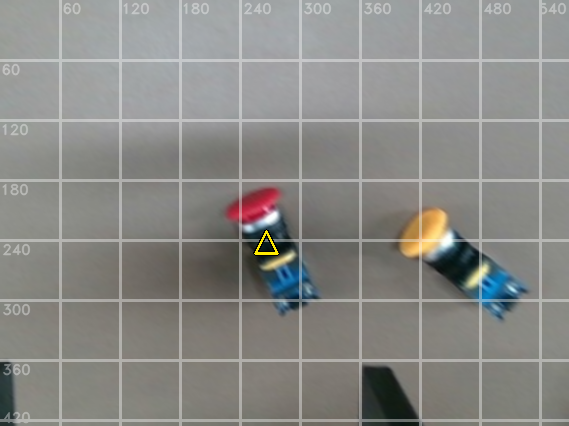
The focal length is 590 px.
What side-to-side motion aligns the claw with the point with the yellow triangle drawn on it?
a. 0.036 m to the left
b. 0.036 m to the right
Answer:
b
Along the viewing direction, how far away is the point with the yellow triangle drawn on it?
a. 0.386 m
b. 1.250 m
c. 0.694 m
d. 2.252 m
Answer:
a
